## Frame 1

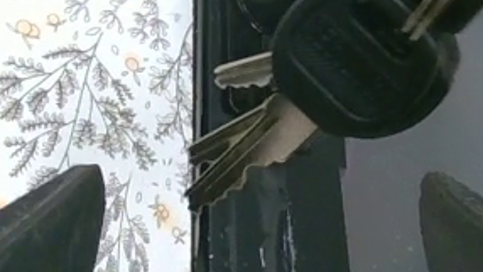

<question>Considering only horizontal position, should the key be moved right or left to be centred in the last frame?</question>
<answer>Left.</answer>
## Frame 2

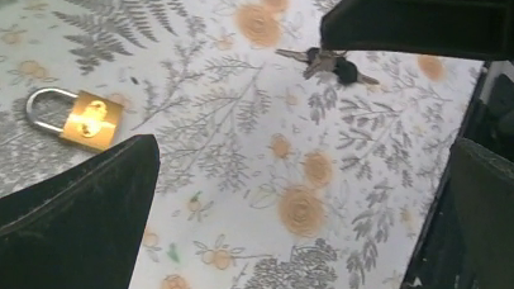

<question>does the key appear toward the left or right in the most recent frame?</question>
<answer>Right.</answer>
